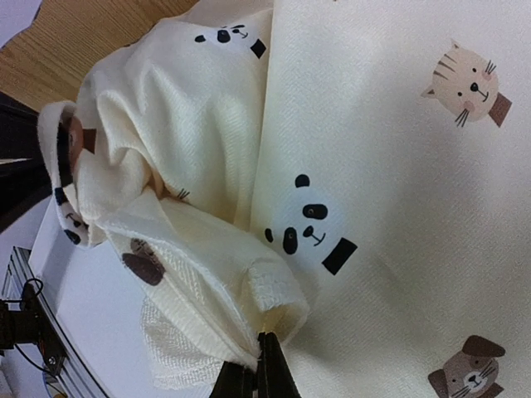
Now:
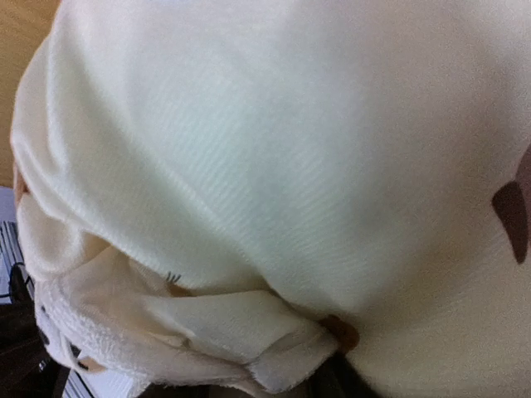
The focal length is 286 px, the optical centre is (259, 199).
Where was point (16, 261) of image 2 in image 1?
[27, 280]
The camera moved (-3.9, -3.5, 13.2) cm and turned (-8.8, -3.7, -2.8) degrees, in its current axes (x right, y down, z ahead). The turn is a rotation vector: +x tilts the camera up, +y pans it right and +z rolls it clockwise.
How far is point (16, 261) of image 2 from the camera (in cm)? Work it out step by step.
Same point in image 1: (27, 280)
Lens distortion: too large to triangulate
Depth: about 36.9 cm
